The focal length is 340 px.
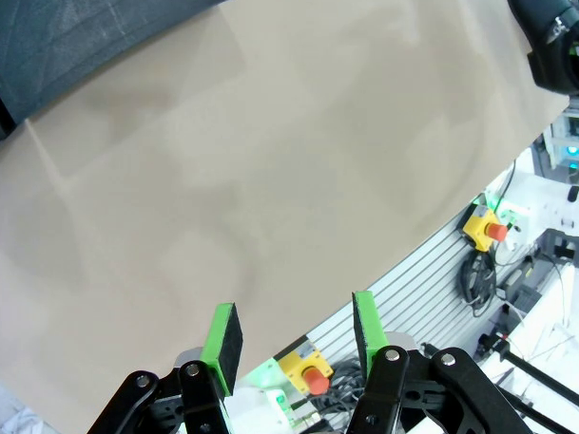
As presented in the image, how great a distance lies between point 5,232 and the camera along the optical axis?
270mm

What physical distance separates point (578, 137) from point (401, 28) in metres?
2.634

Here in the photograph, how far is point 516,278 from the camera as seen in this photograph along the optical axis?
838mm

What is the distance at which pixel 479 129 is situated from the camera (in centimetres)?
48.9

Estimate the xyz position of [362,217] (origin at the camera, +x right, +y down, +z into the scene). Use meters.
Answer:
(0.093, 0.000, 0.434)

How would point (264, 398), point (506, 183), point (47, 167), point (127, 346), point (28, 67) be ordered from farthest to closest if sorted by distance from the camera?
point (506, 183) > point (264, 398) > point (127, 346) > point (47, 167) > point (28, 67)

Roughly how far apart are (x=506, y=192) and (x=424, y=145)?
435 millimetres

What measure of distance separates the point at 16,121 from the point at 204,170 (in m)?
0.193

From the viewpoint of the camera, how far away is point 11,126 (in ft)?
0.709

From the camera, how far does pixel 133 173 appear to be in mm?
316

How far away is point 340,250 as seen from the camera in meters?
0.434

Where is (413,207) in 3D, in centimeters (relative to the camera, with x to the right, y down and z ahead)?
(17.4, -1.4, 46.5)

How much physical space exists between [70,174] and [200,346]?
0.246 meters

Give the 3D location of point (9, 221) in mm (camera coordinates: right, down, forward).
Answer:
(-286, 4, 270)

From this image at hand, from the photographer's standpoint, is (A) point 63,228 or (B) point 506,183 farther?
(B) point 506,183

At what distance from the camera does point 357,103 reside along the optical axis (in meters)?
0.393

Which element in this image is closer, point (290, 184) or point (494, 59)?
point (290, 184)

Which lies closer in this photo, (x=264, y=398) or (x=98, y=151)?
(x=98, y=151)

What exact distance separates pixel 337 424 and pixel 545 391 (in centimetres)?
74.2

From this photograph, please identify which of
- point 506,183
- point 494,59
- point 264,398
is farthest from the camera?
point 506,183

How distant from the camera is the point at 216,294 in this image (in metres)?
0.382

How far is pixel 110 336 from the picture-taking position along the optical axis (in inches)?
13.47

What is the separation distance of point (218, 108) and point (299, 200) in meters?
0.138
